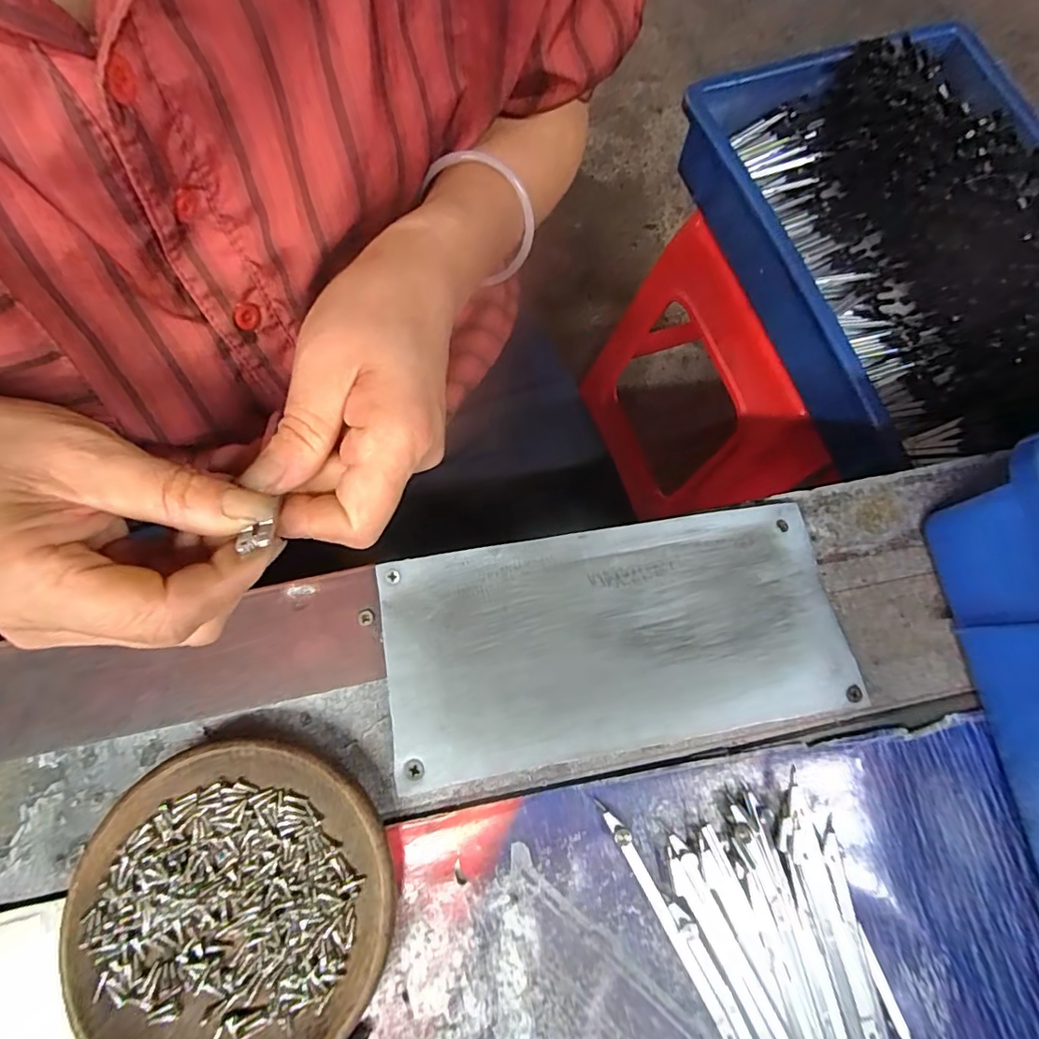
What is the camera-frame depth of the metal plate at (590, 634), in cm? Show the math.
Edges: (388, 702), (840, 624)
Physical size across the line of sight ≈ 20.1 cm
Size in the image = sqrt((840 - 388)^2 + (702 - 624)^2) = 459 px
Focal length ≈ 530 px
Depth = focal length * physical size / size in the image = 530 * 20.1 / 459 = 23.2 cm
